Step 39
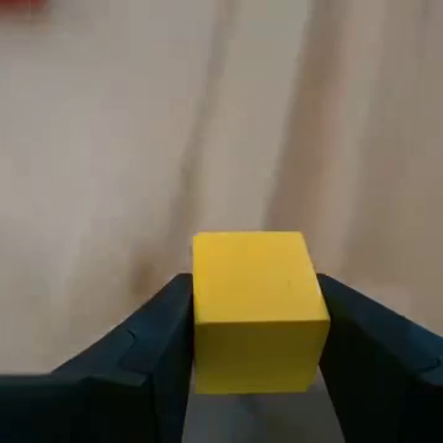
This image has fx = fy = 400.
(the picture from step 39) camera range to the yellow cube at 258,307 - 8.7 cm
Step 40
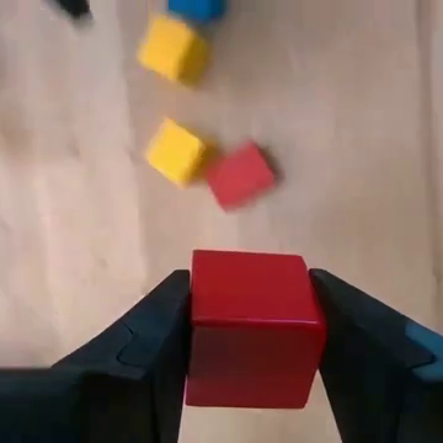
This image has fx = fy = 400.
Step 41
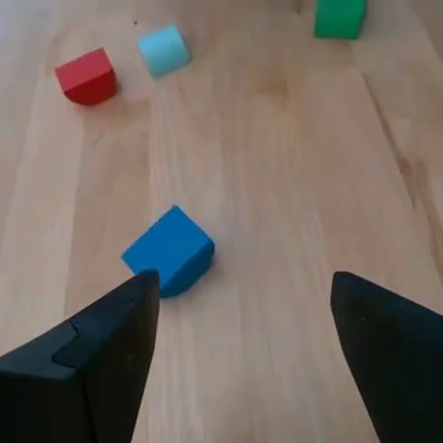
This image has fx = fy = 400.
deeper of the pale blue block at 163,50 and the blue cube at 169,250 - The pale blue block
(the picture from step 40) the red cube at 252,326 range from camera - 8.5 cm
